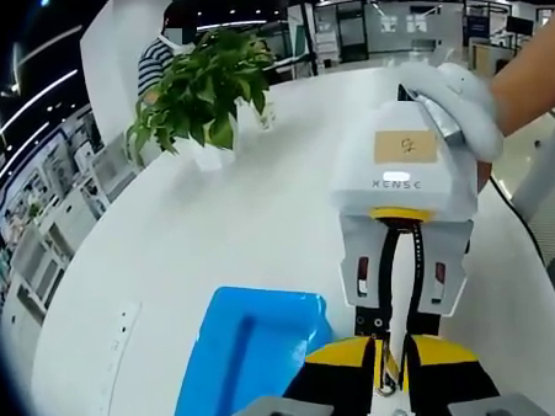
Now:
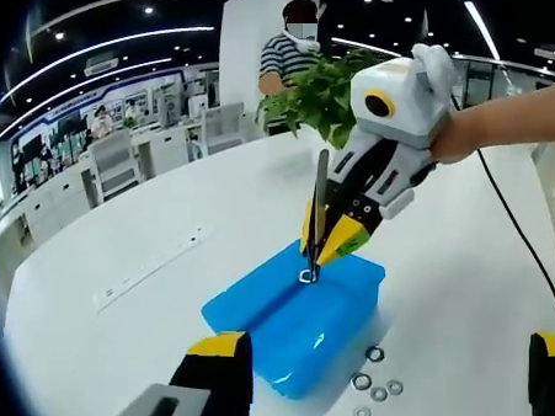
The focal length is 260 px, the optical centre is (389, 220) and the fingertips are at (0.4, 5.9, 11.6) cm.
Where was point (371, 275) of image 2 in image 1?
[303, 304]
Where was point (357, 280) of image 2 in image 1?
[293, 312]
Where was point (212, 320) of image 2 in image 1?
out of view
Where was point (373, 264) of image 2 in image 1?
[302, 293]
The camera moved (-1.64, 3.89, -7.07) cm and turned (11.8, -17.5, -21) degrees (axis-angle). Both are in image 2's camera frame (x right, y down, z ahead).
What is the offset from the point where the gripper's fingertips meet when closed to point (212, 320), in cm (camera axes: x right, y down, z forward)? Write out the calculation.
Match in image 1: out of view, so can't triangulate
Estimated depth: about 19.6 cm
Right of the camera: about -17.2 cm
Down from the camera: about 9.8 cm
Offset = (right, down, depth) - fingertips = (-17.2, 9.8, 19.6) - (0.4, 5.9, 11.6) = (-17.6, 3.9, 8.0) cm
Would the fingertips close on that exact spot? no
